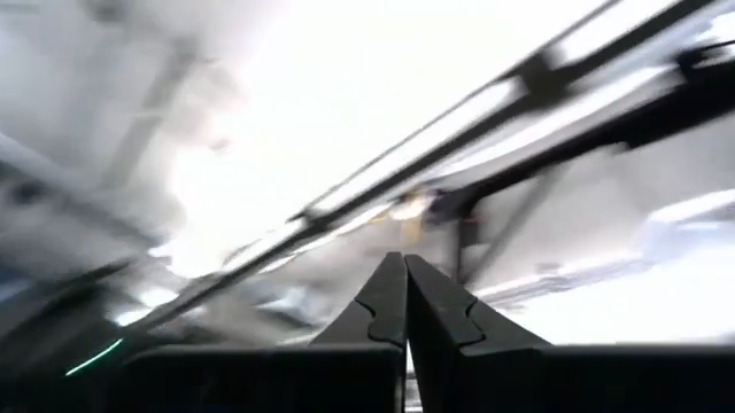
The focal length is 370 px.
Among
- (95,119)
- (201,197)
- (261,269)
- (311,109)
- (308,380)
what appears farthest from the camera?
(201,197)

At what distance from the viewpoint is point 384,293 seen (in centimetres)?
7.9

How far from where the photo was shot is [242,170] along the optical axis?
2757mm

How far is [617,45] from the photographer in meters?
0.951

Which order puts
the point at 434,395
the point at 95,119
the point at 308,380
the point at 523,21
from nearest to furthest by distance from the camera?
the point at 308,380, the point at 434,395, the point at 523,21, the point at 95,119

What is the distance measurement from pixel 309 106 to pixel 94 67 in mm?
1416

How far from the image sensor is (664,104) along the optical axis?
599 mm

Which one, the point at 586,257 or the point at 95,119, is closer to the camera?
the point at 586,257

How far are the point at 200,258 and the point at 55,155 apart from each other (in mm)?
1384

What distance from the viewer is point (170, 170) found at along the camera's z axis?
289.7 centimetres

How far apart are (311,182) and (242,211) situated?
786 mm

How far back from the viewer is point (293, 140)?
244.2cm

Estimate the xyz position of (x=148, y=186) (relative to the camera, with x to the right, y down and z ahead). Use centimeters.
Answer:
(-182.6, -19.3, 304.3)

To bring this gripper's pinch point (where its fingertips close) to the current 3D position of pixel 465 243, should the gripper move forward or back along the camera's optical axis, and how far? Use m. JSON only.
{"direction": "forward", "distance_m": 0.641}

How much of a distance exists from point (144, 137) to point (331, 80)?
1.587 metres

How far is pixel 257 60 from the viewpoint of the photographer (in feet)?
6.827

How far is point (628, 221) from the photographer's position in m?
2.086

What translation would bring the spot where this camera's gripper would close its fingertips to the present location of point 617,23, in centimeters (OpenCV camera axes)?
(62.8, -50.1, 84.0)

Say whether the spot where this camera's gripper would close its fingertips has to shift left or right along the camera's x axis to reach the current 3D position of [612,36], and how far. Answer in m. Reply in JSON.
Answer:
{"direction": "right", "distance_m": 0.619}

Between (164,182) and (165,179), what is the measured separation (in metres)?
0.040

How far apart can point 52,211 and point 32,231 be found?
44.6 centimetres

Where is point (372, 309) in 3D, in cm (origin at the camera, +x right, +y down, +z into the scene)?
(0.0, 1.9, 7.1)

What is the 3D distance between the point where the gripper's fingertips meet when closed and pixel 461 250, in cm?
65.4

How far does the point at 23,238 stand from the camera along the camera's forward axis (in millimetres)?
3487

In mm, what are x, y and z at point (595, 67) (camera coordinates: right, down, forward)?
(608, -386, 994)

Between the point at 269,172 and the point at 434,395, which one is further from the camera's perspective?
the point at 269,172

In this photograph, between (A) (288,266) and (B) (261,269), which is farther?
(A) (288,266)
